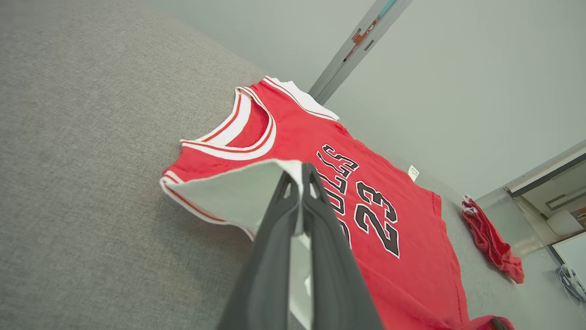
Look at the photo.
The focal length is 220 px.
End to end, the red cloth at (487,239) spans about 193 mm.
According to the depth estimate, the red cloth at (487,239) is 456 mm from the camera.
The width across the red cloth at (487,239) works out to 50 mm.
